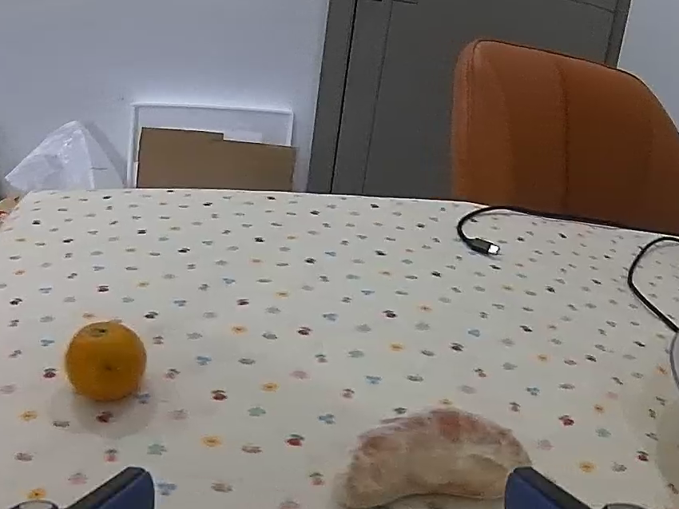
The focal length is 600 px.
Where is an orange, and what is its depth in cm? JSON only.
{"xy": [105, 360], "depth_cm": 25.5}
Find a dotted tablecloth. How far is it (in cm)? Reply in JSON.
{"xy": [260, 280], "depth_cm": 38.3}
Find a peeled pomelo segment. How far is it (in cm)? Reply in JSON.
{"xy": [431, 458], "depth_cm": 24.6}
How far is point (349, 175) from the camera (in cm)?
172.2
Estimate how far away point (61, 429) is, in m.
0.250
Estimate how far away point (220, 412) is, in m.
0.275
